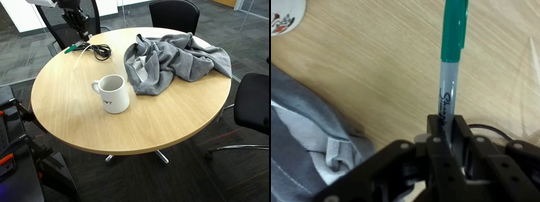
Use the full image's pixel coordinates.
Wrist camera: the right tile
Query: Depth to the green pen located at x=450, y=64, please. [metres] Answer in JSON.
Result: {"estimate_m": 0.149}
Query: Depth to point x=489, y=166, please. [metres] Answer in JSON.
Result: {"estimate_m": 0.099}
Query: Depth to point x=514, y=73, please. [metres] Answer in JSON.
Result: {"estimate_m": 0.330}
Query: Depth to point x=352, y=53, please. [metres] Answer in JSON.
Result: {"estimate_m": 0.315}
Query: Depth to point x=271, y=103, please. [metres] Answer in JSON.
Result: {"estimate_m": 0.323}
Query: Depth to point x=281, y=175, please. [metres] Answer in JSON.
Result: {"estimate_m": 0.325}
